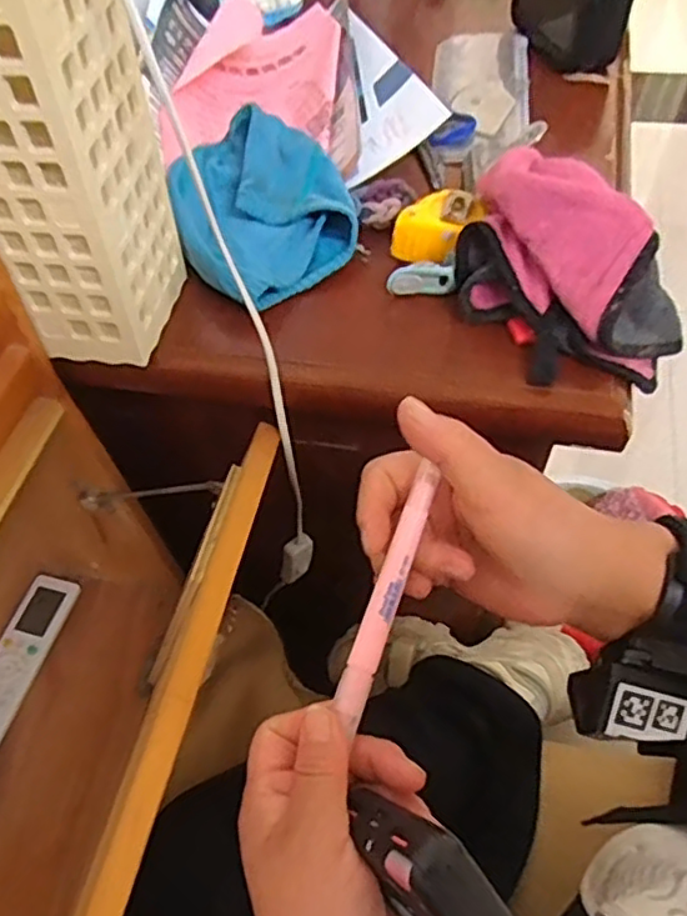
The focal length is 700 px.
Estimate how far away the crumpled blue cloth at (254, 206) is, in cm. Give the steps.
Edge pixels: (197, 147), (309, 291)
Actual size ≈ 13.8 cm
Size in the image = √((309 - 197)² + (291 - 147)²) = 182 px
Distance = focal length × actual size / size in the image = 700 × 13.8 / 182 = 53.1 cm
